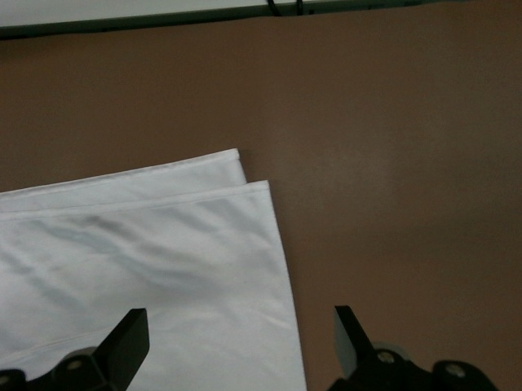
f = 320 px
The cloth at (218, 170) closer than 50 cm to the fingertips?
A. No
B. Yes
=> B.
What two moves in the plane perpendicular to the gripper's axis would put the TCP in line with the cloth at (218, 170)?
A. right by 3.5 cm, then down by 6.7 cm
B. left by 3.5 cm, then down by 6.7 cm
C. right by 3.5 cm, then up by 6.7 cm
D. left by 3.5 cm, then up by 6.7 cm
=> D.
